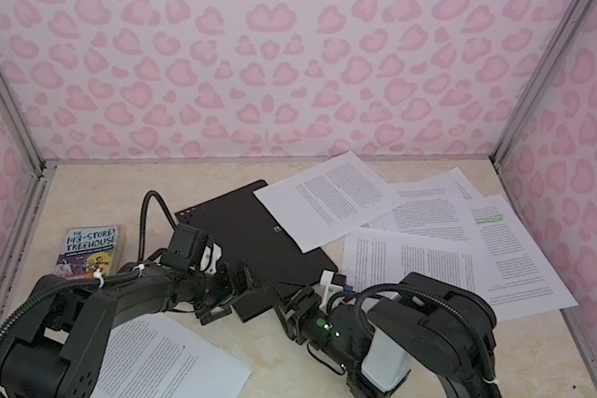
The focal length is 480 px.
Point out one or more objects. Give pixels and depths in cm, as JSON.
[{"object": "white sheet green header", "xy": [518, 266], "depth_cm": 103.0}]
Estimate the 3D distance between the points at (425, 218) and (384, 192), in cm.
11.1
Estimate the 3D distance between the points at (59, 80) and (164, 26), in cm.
27.9
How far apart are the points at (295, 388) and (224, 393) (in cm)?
12.8
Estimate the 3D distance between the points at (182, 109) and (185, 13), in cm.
24.1
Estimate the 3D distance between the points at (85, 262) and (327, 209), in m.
0.55
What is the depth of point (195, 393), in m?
0.87
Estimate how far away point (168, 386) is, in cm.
87.3
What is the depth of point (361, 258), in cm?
104.7
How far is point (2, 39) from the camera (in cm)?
100.3
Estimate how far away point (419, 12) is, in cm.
97.9
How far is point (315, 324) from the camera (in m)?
0.86
